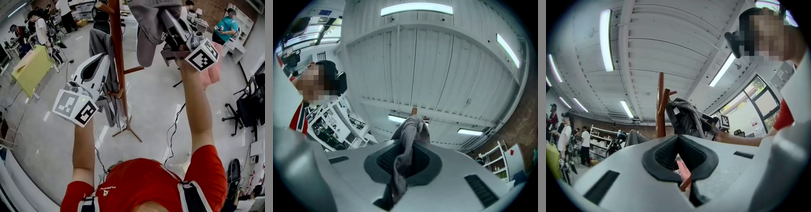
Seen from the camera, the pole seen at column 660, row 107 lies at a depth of 21 centimeters.
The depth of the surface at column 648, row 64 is 122 centimeters.
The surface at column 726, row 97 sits 249 centimeters from the camera.
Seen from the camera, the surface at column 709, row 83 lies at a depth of 155 centimeters.
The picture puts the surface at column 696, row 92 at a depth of 224 centimeters.
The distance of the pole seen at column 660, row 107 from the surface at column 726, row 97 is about 325 centimeters.
